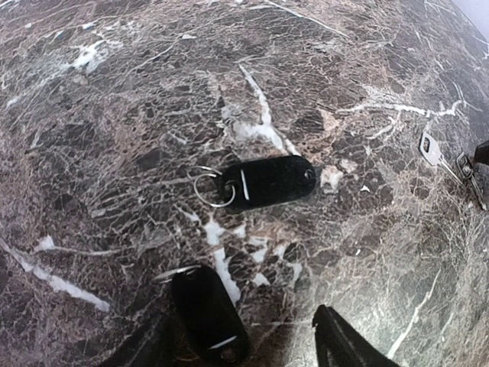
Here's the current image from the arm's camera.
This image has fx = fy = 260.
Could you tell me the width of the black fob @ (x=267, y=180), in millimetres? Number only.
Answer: 22
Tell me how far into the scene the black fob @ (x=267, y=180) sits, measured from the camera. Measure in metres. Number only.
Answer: 0.121
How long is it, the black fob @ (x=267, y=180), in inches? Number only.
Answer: 2.3
